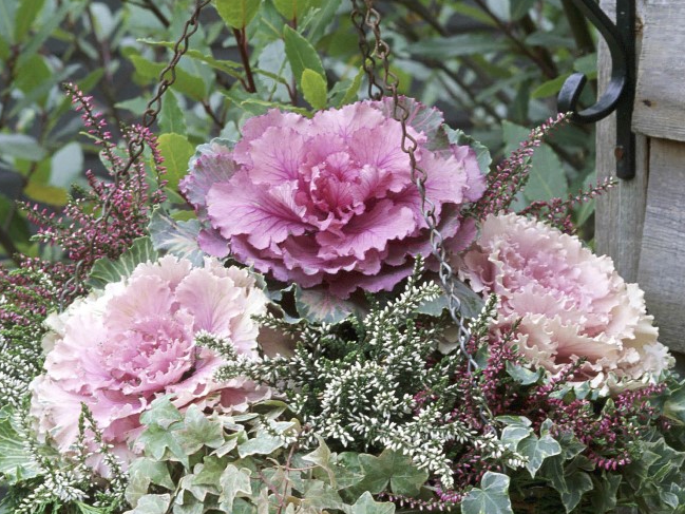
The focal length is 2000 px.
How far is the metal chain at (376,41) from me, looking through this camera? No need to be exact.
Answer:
Approx. 117 cm
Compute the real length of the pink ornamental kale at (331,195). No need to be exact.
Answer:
Approx. 17 cm
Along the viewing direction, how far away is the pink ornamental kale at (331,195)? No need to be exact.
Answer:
Approx. 115 cm
